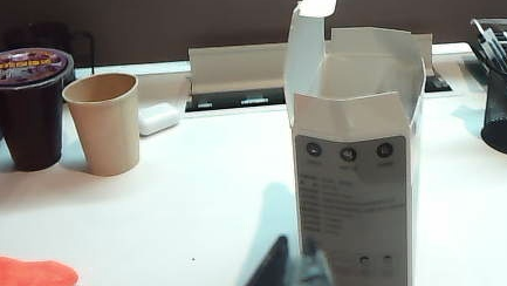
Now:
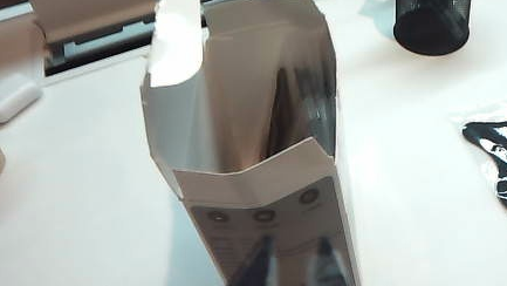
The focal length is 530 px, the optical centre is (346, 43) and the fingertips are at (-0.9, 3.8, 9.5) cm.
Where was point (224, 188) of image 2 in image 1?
[325, 115]
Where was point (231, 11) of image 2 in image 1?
[350, 34]
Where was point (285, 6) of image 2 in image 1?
[393, 40]
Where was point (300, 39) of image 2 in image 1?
[399, 72]
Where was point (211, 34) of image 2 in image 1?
[331, 49]
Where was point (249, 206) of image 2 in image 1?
[339, 140]
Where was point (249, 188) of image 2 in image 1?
[343, 119]
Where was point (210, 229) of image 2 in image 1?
[304, 163]
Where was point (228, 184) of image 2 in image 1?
[329, 111]
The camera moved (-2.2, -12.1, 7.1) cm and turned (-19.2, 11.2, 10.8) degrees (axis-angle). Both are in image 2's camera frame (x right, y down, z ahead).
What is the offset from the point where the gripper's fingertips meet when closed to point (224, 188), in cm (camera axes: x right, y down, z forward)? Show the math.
In image 1: (325, 115)
Lens distortion: small
Without the rotation = (325, 115) rotated by (19.2, -11.2, -10.8) degrees = (215, -51)
Disparity in y = -51 - 188 = -239 px
Pixels from centre = -51 - 43 = -94 px
Depth = (focal length * move down - pixels from centre * move ahead) / disparity = (530 * (-12.1) - (-94) * 7.1) / (-239) = (-6413 - (-667.4)) / (-239) = -5745.6 / (-239) = 24.0 cm
Right of the camera = (x - centre x) * depth / focal length = (224 - 346) * 24.0 / 530 = -5.5 cm
Down from the camera = (y - centre y) * depth / focal length = (188 - 43) * 24.0 / 530 = 6.6 cm
Offset = (right, down, depth) - fingertips = (-5.5, 6.6, 24.0) - (-0.9, 3.8, 9.5) = (-4.6, 2.8, 14.5) cm
If I closed now, would that point be between the fingertips? no
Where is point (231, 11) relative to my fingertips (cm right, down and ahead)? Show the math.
In image 1: (350, 34)
Lens distortion: small
Without the rotation = (350, 34) rotated by (19.2, -11.2, -10.8) degrees = (222, -143)
Disparity in y = -143 - 11 = -154 px
Pixels from centre = -143 - 43 = -186 px
Depth = (focal length * move down - pixels from centre * move ahead) / disparity = (530 * (-12.1) - (-186) * 7.1) / (-154) = (-6413 - (-1320.6)) / (-154) = -5092.4 / (-154) = 33.1 cm
Right of the camera = (x - centre x) * depth / focal length = (231 - 346) * 33.1 / 530 = -7.2 cm
Down from the camera = (y - centre y) * depth / focal length = (11 - 43) * 33.1 / 530 = -2.0 cm
Offset = (right, down, depth) - fingertips = (-7.2, -2.0, 33.1) - (-0.9, 3.8, 9.5) = (-6.3, -5.8, 23.6) cm
If I closed now, would that point be between the fingertips? no
